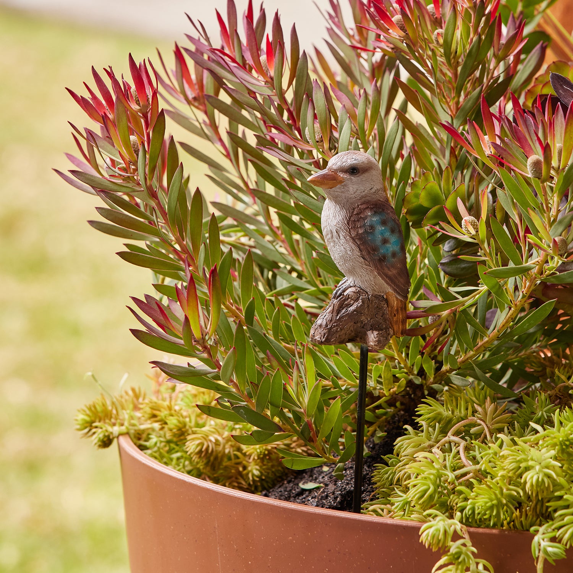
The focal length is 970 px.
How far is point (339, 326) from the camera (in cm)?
60.0
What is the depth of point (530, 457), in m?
0.553
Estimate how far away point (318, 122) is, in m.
0.652
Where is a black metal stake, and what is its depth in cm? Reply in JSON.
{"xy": [360, 429], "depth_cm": 61.8}
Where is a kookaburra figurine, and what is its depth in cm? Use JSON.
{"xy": [364, 232], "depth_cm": 59.8}
